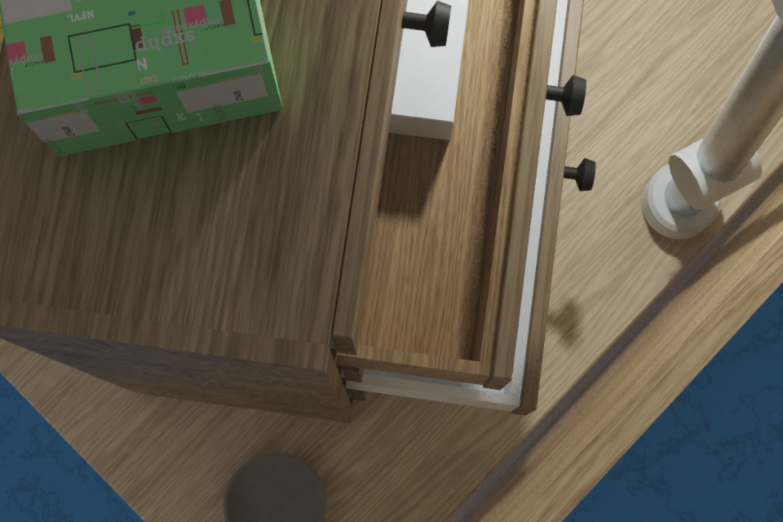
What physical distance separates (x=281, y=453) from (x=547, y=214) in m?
0.326

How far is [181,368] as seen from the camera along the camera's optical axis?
0.741 meters

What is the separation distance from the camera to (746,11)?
116.7 centimetres

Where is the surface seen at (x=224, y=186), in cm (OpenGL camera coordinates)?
(-8.9, 4.0, -64.4)

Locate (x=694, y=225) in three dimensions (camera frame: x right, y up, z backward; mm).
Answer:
(275, 32, -1091)

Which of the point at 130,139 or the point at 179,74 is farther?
the point at 130,139

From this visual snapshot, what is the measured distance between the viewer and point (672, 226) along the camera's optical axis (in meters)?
1.092

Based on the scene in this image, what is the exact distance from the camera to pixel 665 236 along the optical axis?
1.120 metres

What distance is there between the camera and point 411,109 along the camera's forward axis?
0.798 m

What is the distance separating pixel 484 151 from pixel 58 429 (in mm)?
500

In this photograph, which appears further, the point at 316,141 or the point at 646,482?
the point at 646,482

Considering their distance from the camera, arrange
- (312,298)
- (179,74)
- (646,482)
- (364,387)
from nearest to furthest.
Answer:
(179,74) → (312,298) → (364,387) → (646,482)

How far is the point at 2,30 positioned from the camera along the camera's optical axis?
1128 millimetres

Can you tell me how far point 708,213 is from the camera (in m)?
1.093

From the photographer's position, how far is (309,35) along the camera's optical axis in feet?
2.166

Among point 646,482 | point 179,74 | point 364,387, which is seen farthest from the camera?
point 646,482

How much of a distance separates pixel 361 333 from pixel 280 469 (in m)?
0.308

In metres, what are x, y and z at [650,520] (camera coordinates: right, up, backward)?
(0.403, -0.405, -1.872)

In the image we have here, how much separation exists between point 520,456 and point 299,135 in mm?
595

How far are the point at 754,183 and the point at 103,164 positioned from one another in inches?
27.50

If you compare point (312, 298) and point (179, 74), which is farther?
point (312, 298)

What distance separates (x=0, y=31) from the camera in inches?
44.41

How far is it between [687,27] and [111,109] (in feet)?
2.383
